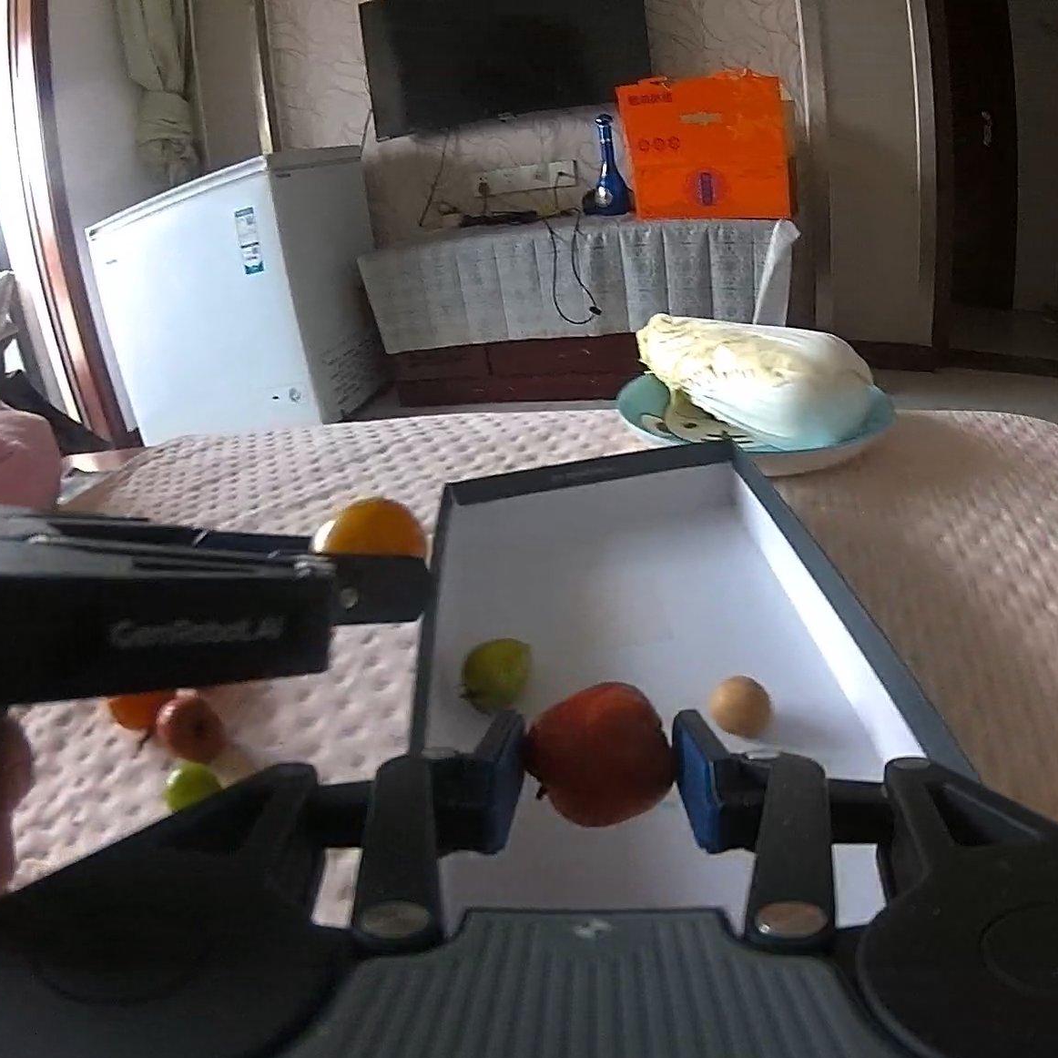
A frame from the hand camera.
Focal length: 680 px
Measured from the camera's view, what's the offset of the red fruit at (596, 754) from the box at (667, 573) in left/right, up/down and forward/back? In mm, please.
Answer:
37 millimeters to the left, 31 millimeters down, 226 millimeters back
For grasp planning: is the width of the red fruit at (596, 754) less than 42 millimeters?
Answer:
yep
